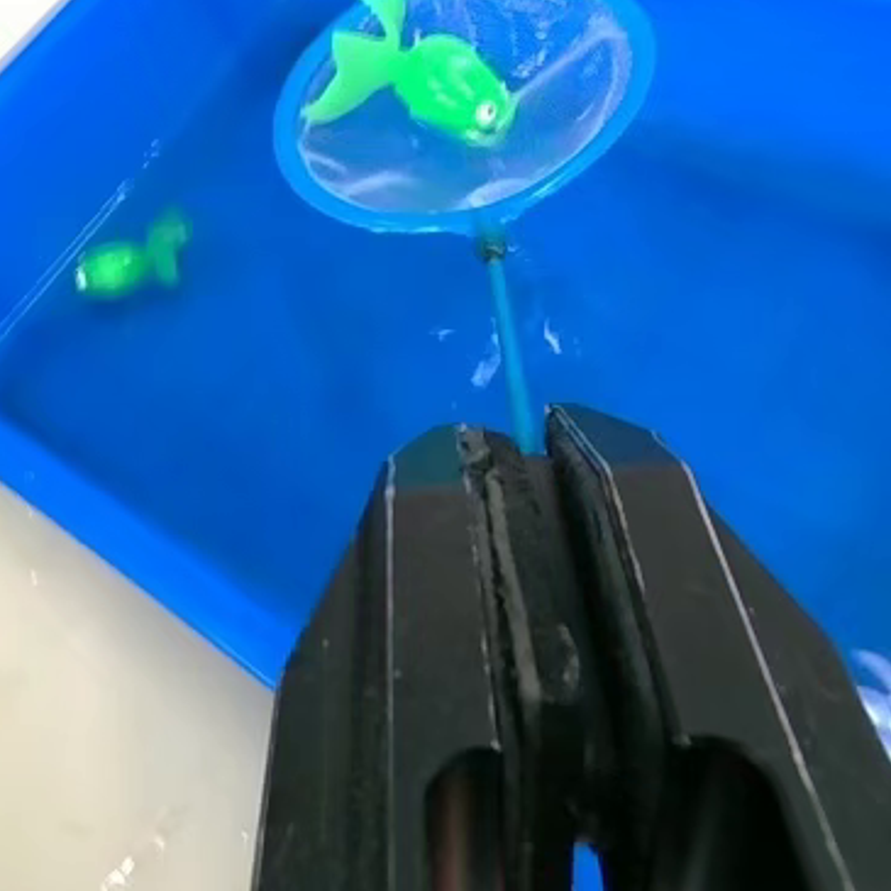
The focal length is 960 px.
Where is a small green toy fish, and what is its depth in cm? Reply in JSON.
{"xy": [115, 267], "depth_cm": 29.7}
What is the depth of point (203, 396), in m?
0.275
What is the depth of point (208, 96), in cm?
32.9
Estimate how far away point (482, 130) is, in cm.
18.9
